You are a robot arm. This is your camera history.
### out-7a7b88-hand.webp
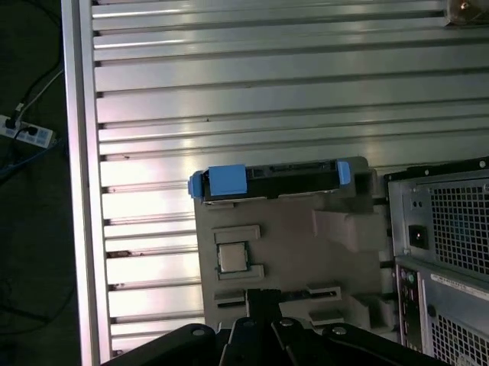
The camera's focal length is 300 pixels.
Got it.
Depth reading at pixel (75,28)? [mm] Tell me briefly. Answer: Close to 379 millimetres.
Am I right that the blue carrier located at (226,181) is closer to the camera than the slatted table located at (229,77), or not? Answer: Yep
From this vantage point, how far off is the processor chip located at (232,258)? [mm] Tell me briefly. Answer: 355 millimetres.
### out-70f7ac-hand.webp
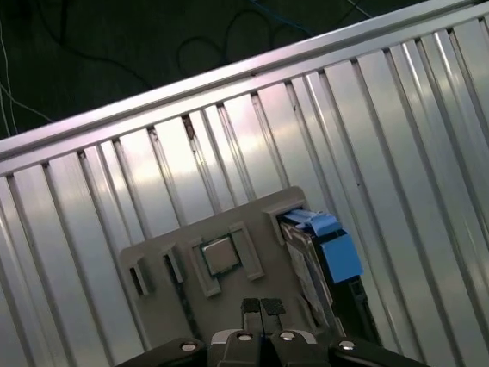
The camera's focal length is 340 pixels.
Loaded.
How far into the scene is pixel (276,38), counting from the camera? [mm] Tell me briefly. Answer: It's roughly 1244 millimetres from the lens.
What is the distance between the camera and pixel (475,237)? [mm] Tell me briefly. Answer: 388 millimetres, roughly.
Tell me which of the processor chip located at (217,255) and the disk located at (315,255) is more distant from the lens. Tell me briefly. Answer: Looks like the processor chip.
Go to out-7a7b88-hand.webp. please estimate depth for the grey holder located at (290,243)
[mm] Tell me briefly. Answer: Approximately 367 millimetres.
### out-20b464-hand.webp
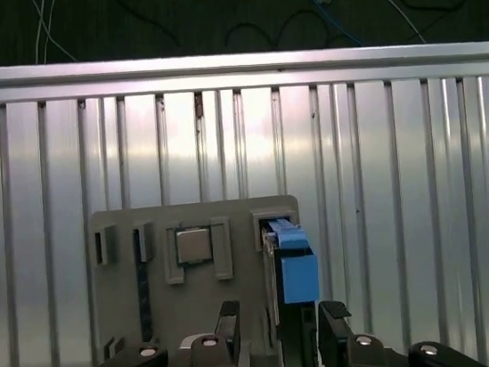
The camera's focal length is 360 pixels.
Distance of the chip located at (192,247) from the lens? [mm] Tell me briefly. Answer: Maybe 346 millimetres.
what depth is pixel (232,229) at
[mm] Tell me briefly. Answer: I'd say 354 millimetres.
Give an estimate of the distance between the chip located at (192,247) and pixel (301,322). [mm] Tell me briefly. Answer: I get 163 millimetres.
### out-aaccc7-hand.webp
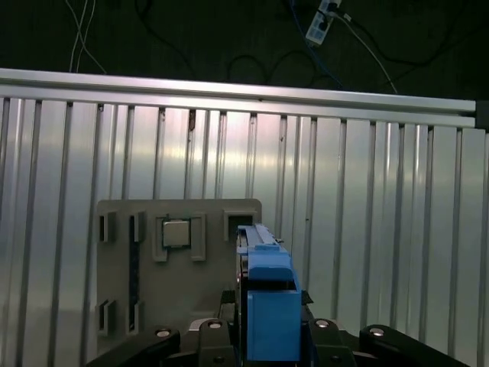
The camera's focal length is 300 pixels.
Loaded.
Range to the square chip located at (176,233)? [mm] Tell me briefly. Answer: About 374 millimetres.
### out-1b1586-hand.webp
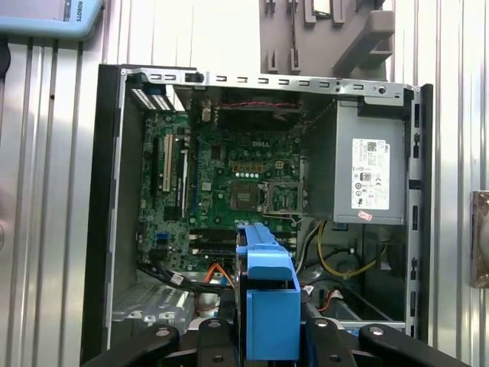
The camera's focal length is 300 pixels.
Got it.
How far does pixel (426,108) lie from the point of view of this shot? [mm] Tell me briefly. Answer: Approximately 326 millimetres.
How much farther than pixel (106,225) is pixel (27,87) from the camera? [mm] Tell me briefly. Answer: The gap is 179 millimetres.
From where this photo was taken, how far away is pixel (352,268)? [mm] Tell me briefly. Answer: Maybe 479 millimetres.
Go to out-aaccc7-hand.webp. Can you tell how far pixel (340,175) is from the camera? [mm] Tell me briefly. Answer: Estimated at 404 millimetres.
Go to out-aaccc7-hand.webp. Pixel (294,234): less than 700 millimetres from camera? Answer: Yep
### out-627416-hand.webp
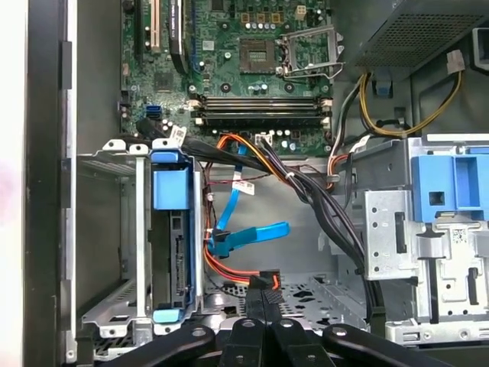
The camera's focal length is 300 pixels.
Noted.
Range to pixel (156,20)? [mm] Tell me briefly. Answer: Close to 342 millimetres.
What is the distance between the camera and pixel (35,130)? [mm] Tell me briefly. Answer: About 185 millimetres from the camera.
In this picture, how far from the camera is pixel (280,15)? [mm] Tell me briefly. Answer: Approximately 362 millimetres.
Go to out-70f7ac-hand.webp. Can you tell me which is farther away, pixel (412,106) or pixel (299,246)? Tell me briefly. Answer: Pixel (412,106) is farther.
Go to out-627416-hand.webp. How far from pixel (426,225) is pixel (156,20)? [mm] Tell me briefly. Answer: It's about 340 millimetres.
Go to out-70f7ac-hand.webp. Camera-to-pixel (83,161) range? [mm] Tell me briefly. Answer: Maybe 372 millimetres.
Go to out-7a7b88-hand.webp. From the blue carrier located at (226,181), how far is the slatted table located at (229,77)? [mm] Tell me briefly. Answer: They're about 214 millimetres apart.
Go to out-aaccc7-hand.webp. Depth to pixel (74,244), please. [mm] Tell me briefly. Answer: Pixel (74,244) sits about 386 millimetres away.
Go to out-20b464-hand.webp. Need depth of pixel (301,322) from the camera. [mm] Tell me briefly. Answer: Looks like 207 millimetres.
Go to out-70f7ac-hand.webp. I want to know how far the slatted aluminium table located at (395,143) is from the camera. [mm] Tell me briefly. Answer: It's 386 millimetres away.
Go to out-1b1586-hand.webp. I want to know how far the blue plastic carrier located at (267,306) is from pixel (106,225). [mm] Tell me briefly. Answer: About 244 millimetres, straight-line.
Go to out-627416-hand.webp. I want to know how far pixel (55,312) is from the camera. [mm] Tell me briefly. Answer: Roughly 180 millimetres.
